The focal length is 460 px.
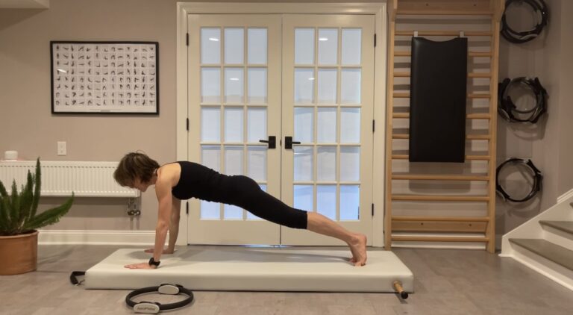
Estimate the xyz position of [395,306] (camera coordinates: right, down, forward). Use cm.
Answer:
(61, 83, 256)

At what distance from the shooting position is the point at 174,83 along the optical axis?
13.6 ft

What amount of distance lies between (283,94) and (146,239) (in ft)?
5.93

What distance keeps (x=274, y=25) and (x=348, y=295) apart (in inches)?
96.9

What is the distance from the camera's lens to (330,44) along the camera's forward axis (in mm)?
4098

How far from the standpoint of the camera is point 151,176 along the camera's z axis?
285 cm

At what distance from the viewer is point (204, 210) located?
4.16 metres

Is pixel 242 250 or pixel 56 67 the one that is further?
pixel 56 67

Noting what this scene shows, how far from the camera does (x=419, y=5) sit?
13.2ft

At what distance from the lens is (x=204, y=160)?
13.7 feet

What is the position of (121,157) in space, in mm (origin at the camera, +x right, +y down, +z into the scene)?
(-1504, -3, 4172)

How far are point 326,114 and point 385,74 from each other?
0.64 m

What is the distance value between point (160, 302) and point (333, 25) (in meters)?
2.74

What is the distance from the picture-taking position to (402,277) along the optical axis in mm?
2750

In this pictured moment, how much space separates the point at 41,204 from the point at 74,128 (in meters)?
0.76

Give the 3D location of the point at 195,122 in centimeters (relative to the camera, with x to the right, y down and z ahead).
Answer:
(-82, -31, 412)

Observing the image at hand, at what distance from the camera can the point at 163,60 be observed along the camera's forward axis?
412 centimetres

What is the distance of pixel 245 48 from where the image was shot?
13.4 ft

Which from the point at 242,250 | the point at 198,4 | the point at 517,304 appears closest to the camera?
the point at 517,304

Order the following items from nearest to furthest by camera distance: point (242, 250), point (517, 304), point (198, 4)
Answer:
point (517, 304) → point (242, 250) → point (198, 4)

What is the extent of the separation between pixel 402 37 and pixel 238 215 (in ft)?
7.15

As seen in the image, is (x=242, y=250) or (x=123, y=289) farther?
(x=242, y=250)

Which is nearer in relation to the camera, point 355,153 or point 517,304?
point 517,304
